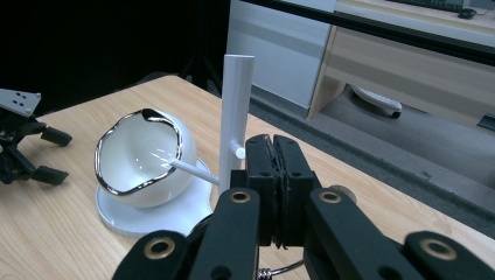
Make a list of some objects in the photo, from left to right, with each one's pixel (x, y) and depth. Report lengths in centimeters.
white ceramic bowl: [132, 159]; 38.4 cm
white plate: [183, 212]; 35.4 cm
black computer mouse: [465, 13]; 114.6 cm

